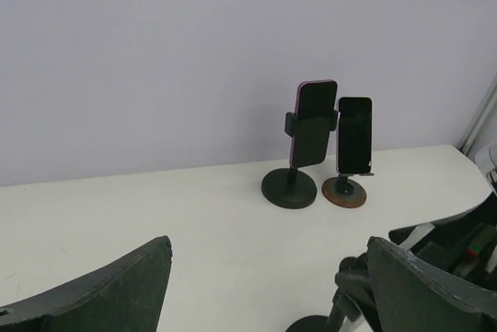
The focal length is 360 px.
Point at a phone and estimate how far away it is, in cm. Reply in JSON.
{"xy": [355, 123], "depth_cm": 67.4}
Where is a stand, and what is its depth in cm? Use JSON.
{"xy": [342, 192], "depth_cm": 73.4}
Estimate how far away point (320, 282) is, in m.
0.571
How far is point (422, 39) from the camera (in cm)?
72.8
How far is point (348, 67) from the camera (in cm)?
71.4
